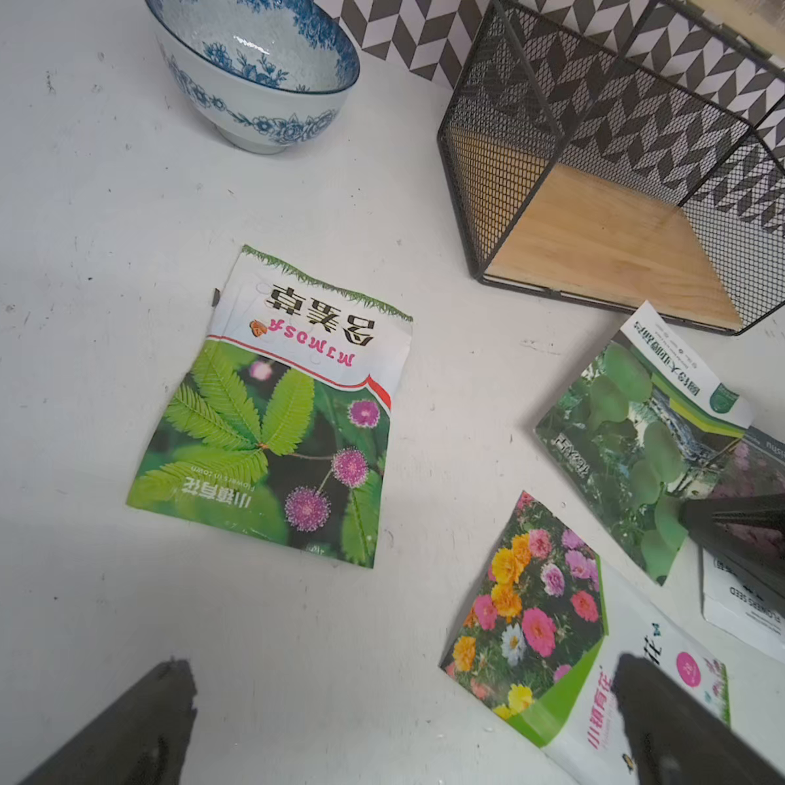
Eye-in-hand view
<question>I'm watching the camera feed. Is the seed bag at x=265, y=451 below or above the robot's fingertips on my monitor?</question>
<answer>above</answer>
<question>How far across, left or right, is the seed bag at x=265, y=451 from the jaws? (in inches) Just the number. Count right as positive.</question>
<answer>-1.9</answer>
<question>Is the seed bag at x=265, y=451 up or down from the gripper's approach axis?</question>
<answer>down</answer>
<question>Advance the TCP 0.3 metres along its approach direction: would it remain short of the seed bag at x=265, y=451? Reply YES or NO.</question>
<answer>NO</answer>
